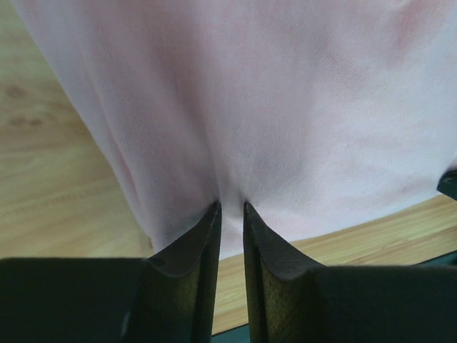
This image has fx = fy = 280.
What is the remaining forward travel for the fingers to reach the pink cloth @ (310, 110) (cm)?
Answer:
~2.1 centimeters
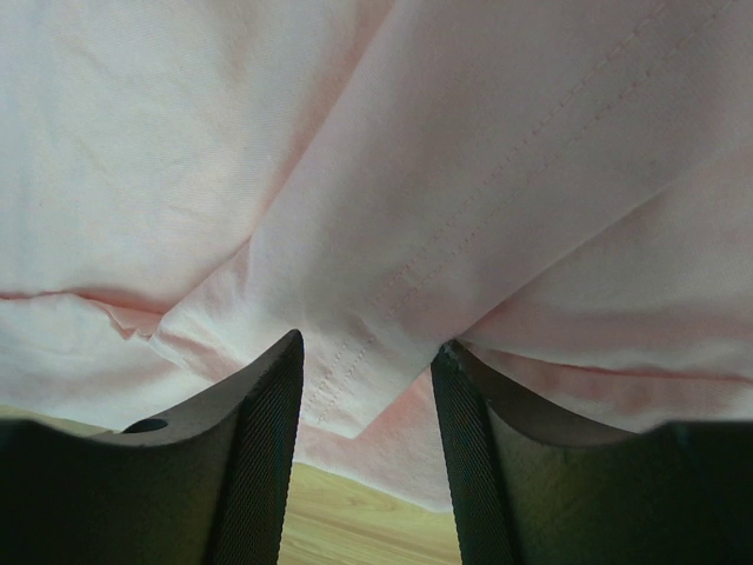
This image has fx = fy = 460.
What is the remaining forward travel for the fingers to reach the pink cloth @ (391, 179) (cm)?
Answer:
~1.8 centimeters
